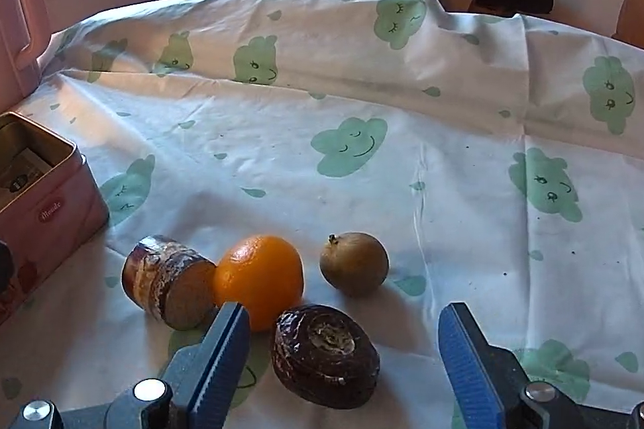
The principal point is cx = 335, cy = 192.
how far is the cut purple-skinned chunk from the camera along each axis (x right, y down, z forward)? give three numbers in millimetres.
(-64, 29, 140)

